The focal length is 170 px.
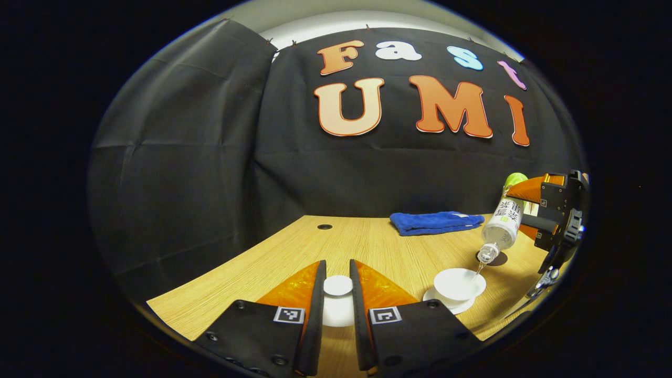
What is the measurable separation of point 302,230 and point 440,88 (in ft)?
3.180

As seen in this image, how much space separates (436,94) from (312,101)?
63.2cm

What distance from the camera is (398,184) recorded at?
0.731 meters

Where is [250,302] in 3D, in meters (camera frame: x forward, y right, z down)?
(0.063, -0.049, 0.068)

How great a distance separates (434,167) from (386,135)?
27.1 centimetres

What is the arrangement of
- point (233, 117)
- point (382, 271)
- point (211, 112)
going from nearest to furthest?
point (382, 271)
point (211, 112)
point (233, 117)

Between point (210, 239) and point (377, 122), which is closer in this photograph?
point (210, 239)

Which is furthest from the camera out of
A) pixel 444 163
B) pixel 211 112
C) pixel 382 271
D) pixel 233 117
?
pixel 444 163

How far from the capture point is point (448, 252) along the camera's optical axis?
39.4 cm

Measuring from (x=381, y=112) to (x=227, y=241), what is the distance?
0.907 m

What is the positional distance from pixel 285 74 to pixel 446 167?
103.8 cm

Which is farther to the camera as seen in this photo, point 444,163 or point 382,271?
point 444,163

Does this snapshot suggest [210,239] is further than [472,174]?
No

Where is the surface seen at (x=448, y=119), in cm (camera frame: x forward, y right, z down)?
(58.9, 49.1, -37.3)

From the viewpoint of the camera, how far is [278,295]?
0.279ft

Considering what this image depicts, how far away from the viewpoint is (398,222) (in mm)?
631

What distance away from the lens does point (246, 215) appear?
0.663m

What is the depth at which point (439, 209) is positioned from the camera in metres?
0.710

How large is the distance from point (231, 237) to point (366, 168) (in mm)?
669

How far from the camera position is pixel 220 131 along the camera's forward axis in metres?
0.512

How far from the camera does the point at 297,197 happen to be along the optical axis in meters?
0.866

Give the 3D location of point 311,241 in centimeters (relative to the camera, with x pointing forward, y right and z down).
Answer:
(52.8, -9.4, 18.2)

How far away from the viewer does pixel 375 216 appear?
2.605ft
